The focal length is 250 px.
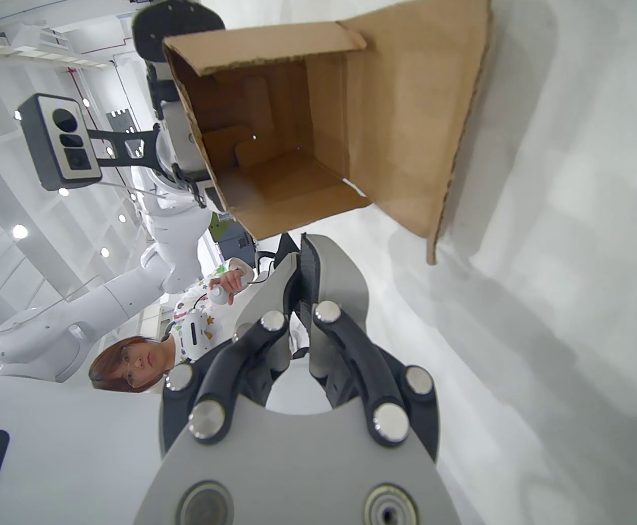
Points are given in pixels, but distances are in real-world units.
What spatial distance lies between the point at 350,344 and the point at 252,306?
43mm

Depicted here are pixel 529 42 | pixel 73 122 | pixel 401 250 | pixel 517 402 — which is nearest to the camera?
pixel 529 42

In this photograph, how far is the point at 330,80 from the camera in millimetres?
124

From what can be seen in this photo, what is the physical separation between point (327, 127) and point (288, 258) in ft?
0.293

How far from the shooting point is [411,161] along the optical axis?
3.83 inches

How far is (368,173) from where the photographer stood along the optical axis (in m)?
0.129

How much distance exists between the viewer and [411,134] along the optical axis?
9.2cm

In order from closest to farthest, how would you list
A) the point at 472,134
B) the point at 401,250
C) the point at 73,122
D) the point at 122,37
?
1. the point at 472,134
2. the point at 401,250
3. the point at 73,122
4. the point at 122,37

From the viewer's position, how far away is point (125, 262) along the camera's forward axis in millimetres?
5279

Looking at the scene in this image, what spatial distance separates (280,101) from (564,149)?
0.153 metres

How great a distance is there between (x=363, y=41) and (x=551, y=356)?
0.443 feet

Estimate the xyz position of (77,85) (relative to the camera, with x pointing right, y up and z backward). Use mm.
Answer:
(-5694, 4174, -4750)

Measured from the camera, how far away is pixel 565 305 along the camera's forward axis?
65 mm

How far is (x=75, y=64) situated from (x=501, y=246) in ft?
26.615

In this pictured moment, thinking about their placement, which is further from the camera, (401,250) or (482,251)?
(401,250)

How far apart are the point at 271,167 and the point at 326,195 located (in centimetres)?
5.2

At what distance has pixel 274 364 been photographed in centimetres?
8.5

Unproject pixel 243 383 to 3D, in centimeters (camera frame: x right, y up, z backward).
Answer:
(-2.2, -3.4, -6.9)

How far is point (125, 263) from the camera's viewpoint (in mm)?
5279

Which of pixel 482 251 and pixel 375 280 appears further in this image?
pixel 375 280

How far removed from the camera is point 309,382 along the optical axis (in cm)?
40.1

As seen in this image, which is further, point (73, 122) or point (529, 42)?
point (73, 122)

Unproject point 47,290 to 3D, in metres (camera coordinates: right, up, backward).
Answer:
(-4.533, -0.484, -3.585)
